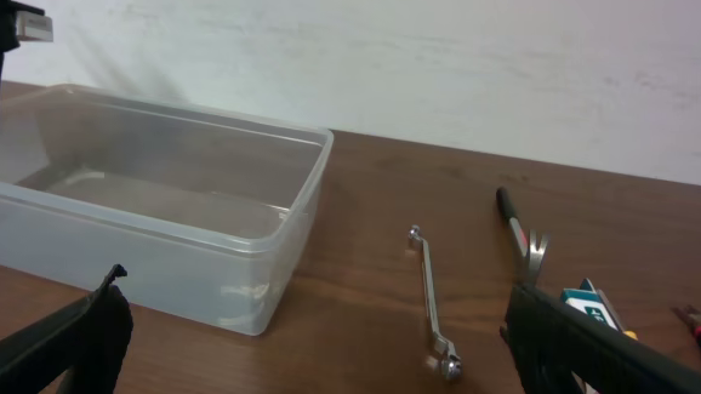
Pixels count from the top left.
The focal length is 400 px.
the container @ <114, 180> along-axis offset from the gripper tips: 33.7 centimetres
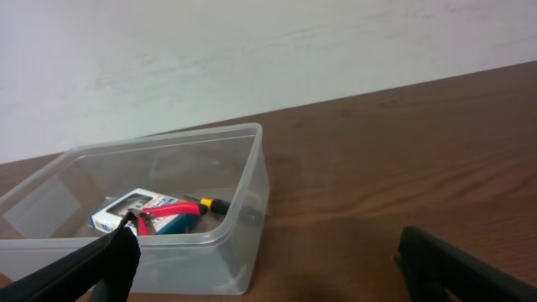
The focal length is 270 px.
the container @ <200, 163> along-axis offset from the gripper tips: 29.1 centimetres
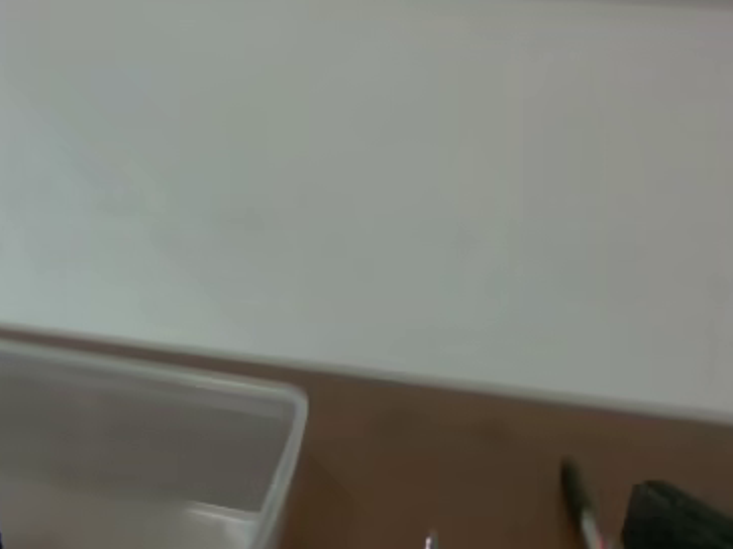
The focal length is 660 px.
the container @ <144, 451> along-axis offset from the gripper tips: 28.1 centimetres
